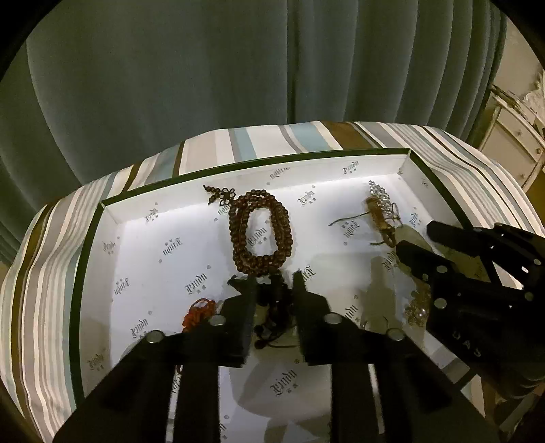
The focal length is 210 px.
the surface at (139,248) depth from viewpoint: 6 inches
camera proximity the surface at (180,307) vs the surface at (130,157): the surface at (180,307)
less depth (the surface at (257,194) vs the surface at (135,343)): the surface at (135,343)
